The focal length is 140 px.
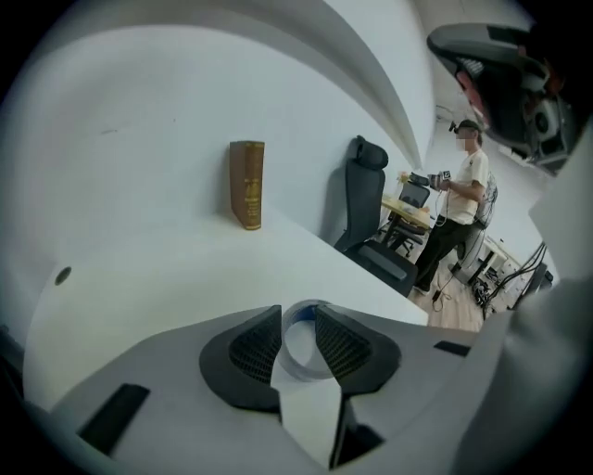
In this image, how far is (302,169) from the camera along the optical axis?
0.566 meters

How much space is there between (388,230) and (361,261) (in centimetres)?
80.2

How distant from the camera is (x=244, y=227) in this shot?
1.210 feet

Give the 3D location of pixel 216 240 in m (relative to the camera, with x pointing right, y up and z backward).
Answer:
(-0.196, -0.010, -0.309)

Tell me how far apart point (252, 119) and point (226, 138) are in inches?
3.97

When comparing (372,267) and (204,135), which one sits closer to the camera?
(204,135)

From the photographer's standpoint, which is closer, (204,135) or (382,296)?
(382,296)

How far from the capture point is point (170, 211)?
1.031ft

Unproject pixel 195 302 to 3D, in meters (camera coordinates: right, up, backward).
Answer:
(-0.161, -0.104, -0.178)

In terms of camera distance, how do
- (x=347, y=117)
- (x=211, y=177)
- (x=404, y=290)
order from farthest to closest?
(x=404, y=290) → (x=347, y=117) → (x=211, y=177)

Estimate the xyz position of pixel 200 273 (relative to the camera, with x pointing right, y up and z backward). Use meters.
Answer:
(-0.181, -0.068, -0.226)

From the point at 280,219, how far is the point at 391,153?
4.744ft

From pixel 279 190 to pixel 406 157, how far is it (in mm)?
2111

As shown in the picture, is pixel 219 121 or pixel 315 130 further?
pixel 315 130

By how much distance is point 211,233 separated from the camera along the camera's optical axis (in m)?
0.330

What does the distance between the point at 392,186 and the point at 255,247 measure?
190.9 cm

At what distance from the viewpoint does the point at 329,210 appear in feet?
2.846

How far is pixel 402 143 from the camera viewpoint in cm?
122.5

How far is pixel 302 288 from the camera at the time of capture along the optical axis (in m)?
0.237

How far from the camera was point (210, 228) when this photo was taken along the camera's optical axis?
0.344 metres

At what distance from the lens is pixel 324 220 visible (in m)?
0.888

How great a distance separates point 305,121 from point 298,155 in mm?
138

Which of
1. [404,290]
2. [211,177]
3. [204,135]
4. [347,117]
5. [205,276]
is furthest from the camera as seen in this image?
[404,290]
